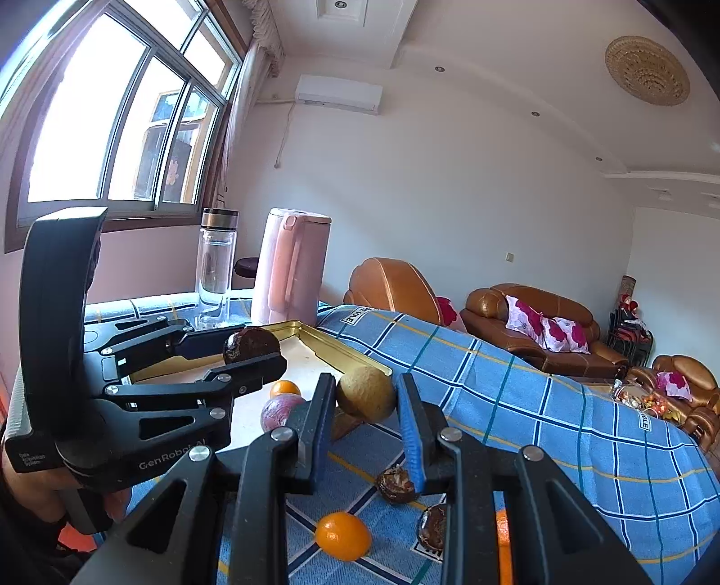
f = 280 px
depth from camera for point x=438, y=204
No need to be exact.
Around 2.5 m
In terms of distance from the camera, does the tan round fruit at x=367, y=394 exceed the blue checked cloth at x=540, y=405? Reply YES or NO.
NO
Quick one: how much further out is point x=540, y=146 than point x=521, y=488? No need to be exact.
Around 2.2 m
please estimate depth for point x=290, y=170
No need to be exact.
Around 2.3 m
the depth at point x=418, y=77? No need to be exact.
Around 2.0 m
